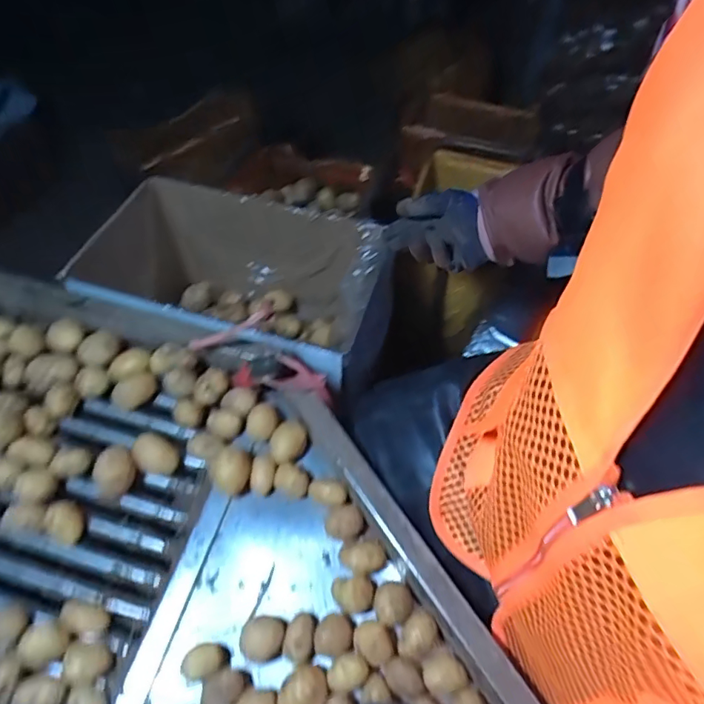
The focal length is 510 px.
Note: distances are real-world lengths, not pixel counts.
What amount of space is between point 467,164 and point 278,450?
0.741 m

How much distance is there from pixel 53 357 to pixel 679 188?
62.7cm

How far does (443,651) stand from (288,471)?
225 mm

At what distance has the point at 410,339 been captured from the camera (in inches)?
37.74

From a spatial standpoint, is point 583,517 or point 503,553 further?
point 503,553

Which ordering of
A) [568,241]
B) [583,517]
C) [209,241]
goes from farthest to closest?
[209,241] → [568,241] → [583,517]

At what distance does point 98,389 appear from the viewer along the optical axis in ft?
1.960

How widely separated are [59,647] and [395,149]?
3.457ft

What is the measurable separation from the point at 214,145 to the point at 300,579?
0.902m

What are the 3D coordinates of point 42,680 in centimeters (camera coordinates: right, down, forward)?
(-26.4, 28.1, 43.4)

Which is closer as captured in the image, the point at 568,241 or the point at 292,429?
the point at 568,241

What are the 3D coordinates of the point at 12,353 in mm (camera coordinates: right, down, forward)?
(-398, 2, 597)

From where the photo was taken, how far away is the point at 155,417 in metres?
0.600

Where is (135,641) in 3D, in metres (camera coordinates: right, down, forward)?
(-0.203, 0.272, 0.477)

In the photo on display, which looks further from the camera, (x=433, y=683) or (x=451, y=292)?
(x=451, y=292)

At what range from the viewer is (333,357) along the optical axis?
61.2cm

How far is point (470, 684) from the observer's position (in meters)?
0.447

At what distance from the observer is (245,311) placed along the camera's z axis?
92.4cm

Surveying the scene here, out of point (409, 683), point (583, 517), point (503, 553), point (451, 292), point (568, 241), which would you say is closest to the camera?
point (583, 517)

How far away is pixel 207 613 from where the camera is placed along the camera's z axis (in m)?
0.481

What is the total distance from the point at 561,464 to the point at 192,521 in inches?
15.98

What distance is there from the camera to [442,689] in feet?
1.437

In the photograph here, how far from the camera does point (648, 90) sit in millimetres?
230
